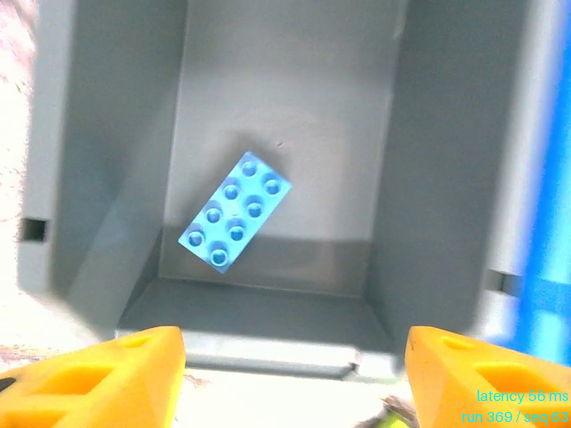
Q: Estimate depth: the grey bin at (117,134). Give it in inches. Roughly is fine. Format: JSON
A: {"answer_in": 5}
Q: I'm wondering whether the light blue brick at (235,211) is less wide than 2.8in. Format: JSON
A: {"answer": true}
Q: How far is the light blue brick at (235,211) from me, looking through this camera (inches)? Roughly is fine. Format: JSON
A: {"answer_in": 8}
